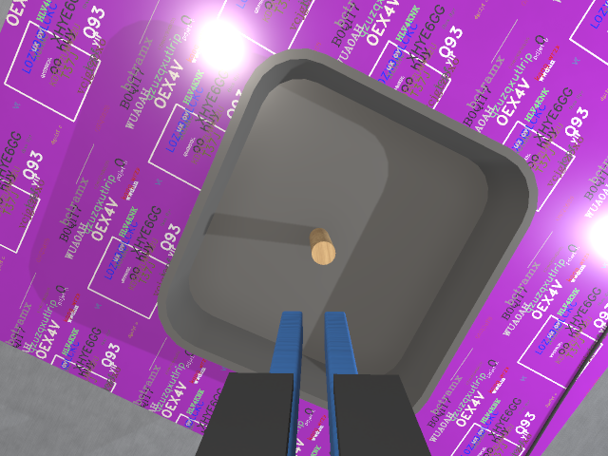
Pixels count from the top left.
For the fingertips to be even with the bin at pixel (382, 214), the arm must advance 22.3 centimeters.
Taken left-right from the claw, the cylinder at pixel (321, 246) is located 0.7 centimeters right.
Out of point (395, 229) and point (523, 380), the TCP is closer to point (395, 229).
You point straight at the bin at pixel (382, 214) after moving 7.3 centimeters right and 2.5 centimeters up.
